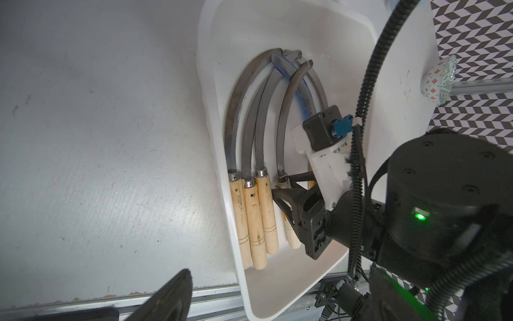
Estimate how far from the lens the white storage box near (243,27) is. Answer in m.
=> 0.197 m
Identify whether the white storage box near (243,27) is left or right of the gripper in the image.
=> left
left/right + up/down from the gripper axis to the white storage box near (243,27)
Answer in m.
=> left: 0.030 m / up: 0.130 m
